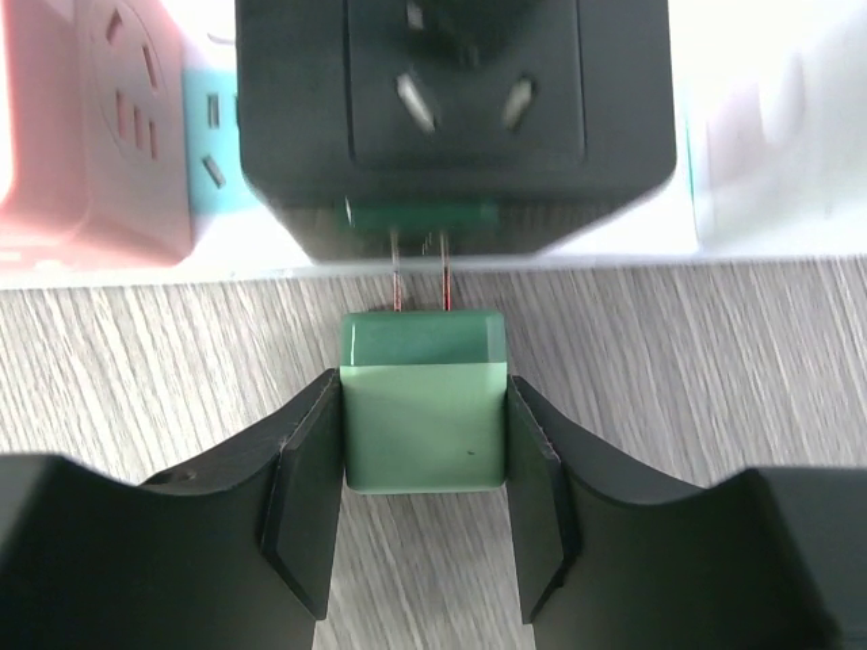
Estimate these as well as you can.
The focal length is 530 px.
To pick up the green cube, how wide is it across?

38 mm

Report the depth value at the green cube.

126 mm

